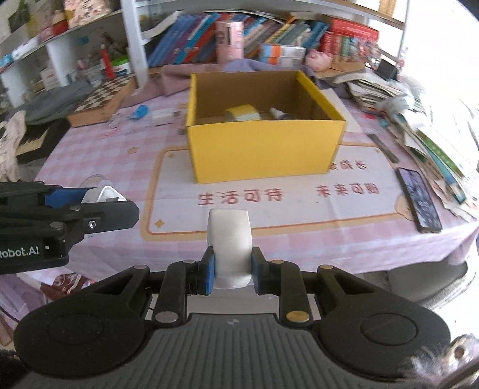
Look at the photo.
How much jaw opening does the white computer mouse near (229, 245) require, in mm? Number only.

23

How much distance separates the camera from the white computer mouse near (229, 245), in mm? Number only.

129

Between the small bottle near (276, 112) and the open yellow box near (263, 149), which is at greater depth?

small bottle

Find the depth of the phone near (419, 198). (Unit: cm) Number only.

33.5

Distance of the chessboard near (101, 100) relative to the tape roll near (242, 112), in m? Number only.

0.458

